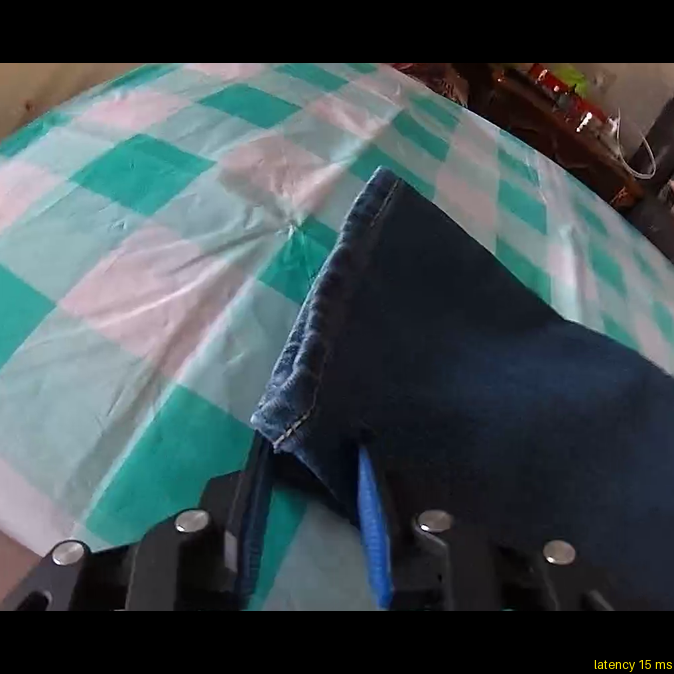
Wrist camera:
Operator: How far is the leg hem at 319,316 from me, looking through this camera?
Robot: Approximately 0.131 m.
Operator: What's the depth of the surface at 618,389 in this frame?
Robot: Approximately 0.223 m.
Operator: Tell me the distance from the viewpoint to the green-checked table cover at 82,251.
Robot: Approximately 0.143 m.
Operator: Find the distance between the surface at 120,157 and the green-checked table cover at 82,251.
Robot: Approximately 0.072 m.
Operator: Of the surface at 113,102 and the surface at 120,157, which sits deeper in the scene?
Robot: The surface at 113,102.
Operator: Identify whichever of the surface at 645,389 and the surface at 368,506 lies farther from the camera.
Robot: The surface at 645,389.
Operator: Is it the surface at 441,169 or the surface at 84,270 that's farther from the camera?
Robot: The surface at 441,169.
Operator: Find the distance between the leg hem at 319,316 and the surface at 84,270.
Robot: Approximately 0.095 m.
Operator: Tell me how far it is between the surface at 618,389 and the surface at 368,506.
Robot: Approximately 0.222 m.
